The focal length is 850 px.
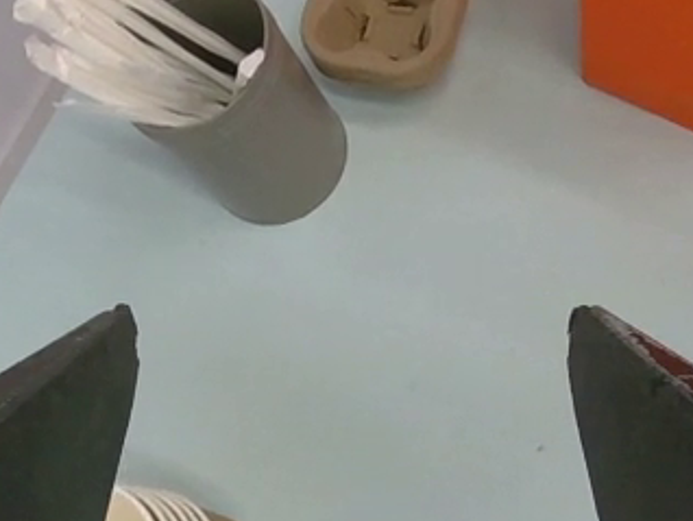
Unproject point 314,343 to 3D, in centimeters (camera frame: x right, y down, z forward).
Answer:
(-2.1, 5.4, 57.0)

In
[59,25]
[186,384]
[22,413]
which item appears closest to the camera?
[22,413]

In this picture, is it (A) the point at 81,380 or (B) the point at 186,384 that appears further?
(B) the point at 186,384

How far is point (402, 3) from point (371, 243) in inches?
6.93

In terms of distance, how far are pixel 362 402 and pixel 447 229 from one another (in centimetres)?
12.6

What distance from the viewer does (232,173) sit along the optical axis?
20.69 inches

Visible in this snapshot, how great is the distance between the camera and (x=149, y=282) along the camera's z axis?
2.032 ft

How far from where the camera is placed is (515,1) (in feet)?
1.99

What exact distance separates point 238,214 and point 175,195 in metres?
0.06

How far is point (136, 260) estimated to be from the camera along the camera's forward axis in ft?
2.06

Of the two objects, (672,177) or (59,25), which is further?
(672,177)

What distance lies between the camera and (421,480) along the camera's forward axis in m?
0.53

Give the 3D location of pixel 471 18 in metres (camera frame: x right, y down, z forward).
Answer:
(0.091, -0.176, 0.610)

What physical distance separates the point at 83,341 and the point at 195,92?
1.317 feet

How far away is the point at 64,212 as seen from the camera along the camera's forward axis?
0.66m

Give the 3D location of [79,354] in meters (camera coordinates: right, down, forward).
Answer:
(-0.037, 0.013, 0.119)

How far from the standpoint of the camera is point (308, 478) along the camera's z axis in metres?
0.54

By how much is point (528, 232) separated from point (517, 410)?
0.12 metres

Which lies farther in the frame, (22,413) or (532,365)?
(532,365)

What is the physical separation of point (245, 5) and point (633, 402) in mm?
445

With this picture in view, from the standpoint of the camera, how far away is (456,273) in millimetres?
557

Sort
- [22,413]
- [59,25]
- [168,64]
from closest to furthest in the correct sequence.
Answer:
[22,413] < [59,25] < [168,64]

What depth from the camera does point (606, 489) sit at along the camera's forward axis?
0.409ft
